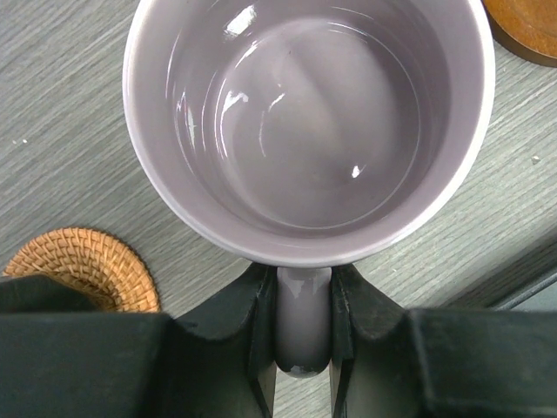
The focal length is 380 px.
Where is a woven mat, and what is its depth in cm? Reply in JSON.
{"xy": [83, 266], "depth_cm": 21.3}
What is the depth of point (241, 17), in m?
0.12
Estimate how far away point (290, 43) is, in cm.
12.7
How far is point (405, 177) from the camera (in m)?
0.12
